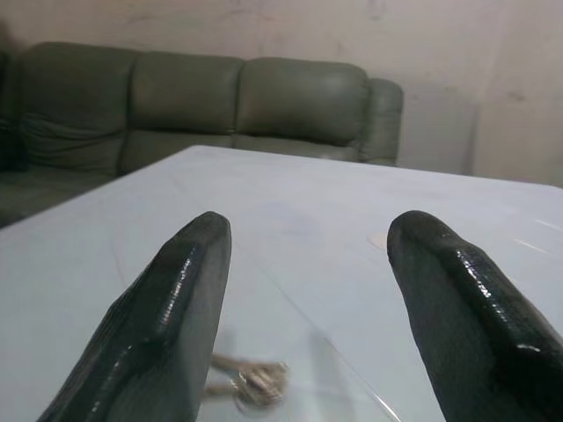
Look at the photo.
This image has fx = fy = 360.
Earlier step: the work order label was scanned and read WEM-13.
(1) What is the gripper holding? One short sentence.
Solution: The gripper isn't holding anything; its fingers are open.
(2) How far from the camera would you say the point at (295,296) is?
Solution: About 10.7 inches.
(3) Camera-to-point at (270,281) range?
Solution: About 11.5 inches.
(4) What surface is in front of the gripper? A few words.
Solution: A white tabletop
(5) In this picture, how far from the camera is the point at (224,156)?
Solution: About 29.9 inches.
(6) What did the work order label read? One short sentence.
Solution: The work order label read WEM-13.
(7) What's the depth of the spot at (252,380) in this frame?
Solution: About 7.6 inches.
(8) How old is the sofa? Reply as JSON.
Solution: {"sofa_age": null, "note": "can't tell from the photo"}
